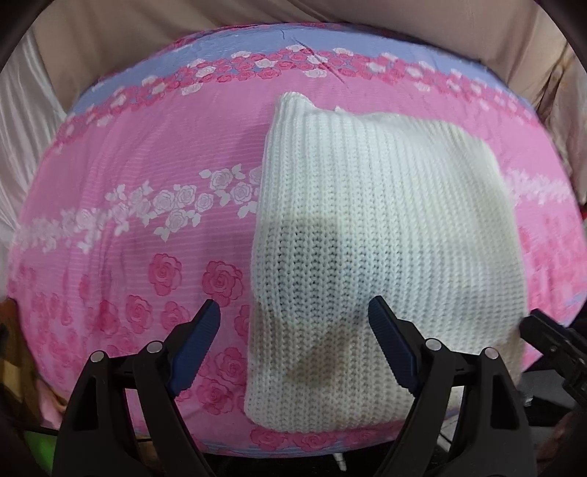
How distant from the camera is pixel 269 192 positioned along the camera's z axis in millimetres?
134

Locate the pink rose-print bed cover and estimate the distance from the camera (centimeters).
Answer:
(147, 190), 20.8 centimeters

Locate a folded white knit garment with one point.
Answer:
(382, 228)

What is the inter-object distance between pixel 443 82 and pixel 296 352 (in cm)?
52.3

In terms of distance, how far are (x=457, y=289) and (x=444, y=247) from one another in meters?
0.031

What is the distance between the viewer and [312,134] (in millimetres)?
141

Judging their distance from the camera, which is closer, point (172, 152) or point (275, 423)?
point (275, 423)

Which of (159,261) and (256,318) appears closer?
(256,318)

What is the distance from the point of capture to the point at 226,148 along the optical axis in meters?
0.227

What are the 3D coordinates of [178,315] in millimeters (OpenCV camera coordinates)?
(-97, 66, 168)

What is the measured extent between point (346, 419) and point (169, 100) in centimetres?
43.1

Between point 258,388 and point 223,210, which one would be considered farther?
point 223,210

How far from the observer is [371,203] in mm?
129

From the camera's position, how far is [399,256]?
0.123 metres

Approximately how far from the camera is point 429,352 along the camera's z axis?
6.6cm

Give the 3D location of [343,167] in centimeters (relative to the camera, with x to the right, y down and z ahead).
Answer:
(3.2, -4.4, 13.3)

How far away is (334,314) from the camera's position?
121 millimetres

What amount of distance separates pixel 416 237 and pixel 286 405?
135 millimetres

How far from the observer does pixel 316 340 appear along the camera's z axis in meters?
0.122
